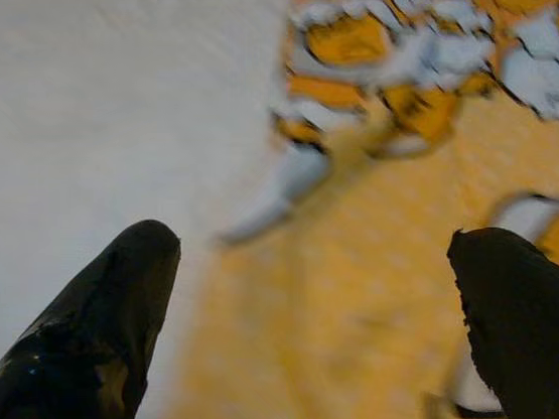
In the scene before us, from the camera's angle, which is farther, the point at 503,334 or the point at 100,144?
the point at 100,144

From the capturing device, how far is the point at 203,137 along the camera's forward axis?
0.393 m

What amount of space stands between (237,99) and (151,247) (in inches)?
14.63

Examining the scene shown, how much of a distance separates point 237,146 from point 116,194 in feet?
0.375

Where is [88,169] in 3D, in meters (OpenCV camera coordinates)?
(-0.173, -0.036, 0.368)

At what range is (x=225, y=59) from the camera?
19.77 inches

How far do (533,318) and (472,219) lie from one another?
0.244m

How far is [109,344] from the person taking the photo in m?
0.064

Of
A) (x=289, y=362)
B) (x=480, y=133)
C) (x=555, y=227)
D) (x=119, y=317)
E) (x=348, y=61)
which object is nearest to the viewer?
(x=119, y=317)

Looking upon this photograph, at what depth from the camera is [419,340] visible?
9.34 inches

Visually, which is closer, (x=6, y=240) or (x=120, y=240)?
(x=120, y=240)

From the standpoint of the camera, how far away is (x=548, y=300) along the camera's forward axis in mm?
69

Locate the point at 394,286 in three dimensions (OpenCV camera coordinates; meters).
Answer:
(0.073, 0.049, 0.258)

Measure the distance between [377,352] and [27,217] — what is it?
28.9 cm

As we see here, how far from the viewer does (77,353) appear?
60mm

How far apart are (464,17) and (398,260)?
1.427 ft

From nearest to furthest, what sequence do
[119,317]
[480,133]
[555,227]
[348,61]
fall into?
[119,317]
[555,227]
[480,133]
[348,61]

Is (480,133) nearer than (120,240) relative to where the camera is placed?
No

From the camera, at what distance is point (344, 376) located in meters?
0.228

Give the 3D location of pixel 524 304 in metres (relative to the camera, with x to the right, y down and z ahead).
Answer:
(0.044, 0.017, 0.072)

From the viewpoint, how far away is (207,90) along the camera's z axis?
453 millimetres

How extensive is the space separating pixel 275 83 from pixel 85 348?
0.427m

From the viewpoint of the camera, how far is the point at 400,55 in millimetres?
457
